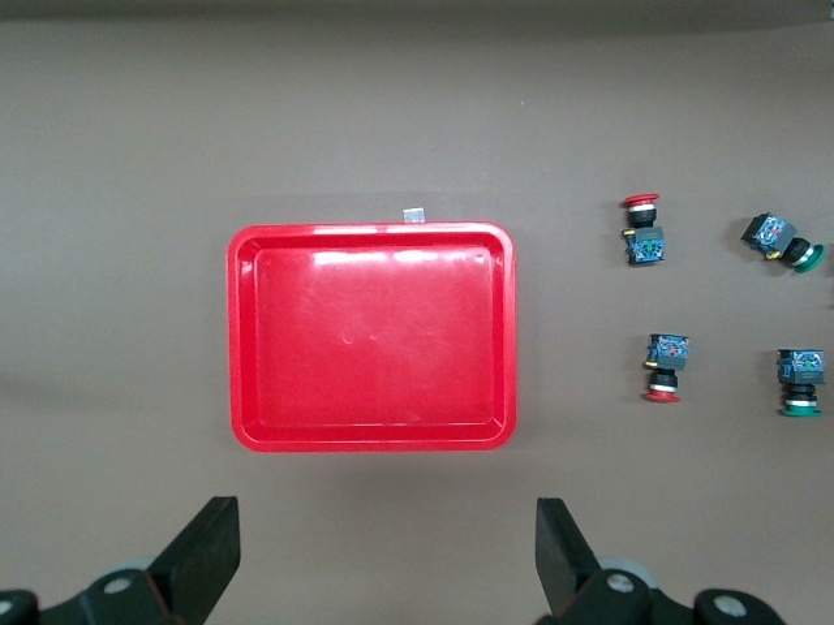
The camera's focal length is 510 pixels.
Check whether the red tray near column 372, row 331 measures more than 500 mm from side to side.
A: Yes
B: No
B
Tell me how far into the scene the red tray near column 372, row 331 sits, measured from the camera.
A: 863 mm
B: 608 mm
B
